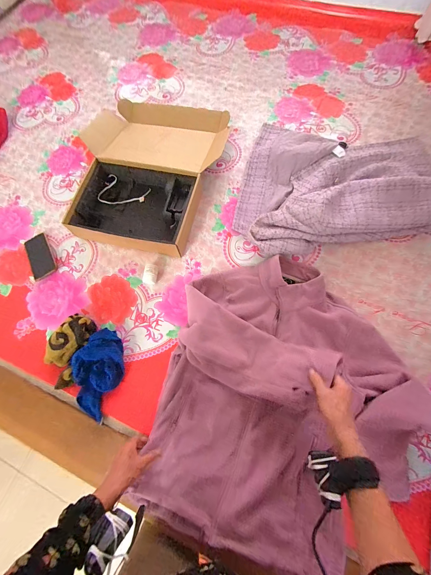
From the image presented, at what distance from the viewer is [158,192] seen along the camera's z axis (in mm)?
785

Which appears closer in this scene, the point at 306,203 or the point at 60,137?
the point at 306,203

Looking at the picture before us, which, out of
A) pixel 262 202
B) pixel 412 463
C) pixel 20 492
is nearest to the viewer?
pixel 412 463

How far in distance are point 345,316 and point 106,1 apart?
168.1cm

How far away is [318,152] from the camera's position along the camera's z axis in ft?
2.478

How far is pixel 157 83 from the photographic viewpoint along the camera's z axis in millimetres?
959

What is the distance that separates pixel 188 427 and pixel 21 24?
1784 millimetres

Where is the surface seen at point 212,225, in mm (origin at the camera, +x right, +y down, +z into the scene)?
(-10, -193, 768)

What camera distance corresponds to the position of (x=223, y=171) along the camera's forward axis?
2.716ft

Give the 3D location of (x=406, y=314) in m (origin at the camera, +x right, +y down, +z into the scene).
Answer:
(0.498, 0.070, 0.639)

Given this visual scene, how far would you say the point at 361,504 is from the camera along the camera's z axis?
1.123ft

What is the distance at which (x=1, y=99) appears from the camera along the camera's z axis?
38.64 inches

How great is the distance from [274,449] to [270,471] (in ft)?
0.138

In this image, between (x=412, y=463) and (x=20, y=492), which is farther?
(x=20, y=492)

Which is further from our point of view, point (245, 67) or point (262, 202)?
point (245, 67)

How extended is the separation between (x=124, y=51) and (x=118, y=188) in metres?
0.682

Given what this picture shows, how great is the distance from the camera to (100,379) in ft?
2.017

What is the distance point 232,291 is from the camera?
2.213 feet

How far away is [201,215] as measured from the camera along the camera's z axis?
779mm

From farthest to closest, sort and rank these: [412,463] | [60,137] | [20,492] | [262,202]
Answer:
[20,492] → [60,137] → [262,202] → [412,463]

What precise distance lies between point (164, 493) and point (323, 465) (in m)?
0.349

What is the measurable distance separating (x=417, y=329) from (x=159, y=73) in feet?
4.124

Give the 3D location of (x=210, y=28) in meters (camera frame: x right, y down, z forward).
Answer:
(-0.020, -1.093, 1.038)
